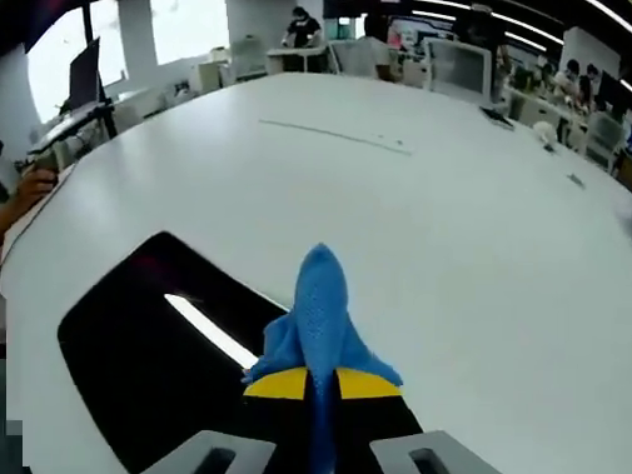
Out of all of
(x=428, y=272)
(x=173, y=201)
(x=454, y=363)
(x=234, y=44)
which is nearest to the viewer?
(x=454, y=363)

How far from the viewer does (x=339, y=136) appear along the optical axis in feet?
1.314

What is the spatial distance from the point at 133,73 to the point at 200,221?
5006mm

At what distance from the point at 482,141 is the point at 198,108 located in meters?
0.706

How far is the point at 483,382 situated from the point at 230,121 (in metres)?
0.567

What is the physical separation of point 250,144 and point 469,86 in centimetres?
151.9

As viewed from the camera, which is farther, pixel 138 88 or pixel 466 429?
pixel 138 88

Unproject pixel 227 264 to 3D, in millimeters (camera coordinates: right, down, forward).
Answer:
(-73, 22, 208)

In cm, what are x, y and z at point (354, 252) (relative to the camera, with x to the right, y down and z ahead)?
(3.2, 1.2, 21.7)

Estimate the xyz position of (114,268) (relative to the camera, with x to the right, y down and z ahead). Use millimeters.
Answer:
(-191, 27, 198)

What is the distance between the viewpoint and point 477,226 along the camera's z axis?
242 mm

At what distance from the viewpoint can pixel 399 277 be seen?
197 mm

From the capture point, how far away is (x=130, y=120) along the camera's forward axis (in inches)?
57.28

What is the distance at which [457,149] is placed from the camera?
38.9 centimetres

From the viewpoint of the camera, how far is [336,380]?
94mm

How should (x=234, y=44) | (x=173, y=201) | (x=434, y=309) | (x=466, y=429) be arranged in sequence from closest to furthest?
(x=466, y=429), (x=434, y=309), (x=173, y=201), (x=234, y=44)

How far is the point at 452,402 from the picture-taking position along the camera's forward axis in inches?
4.86

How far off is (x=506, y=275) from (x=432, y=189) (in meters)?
0.136

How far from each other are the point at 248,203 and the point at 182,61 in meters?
5.178

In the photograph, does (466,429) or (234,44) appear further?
(234,44)

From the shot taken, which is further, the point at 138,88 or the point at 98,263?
the point at 138,88

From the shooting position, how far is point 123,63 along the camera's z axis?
9.357 feet

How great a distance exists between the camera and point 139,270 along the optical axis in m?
0.196
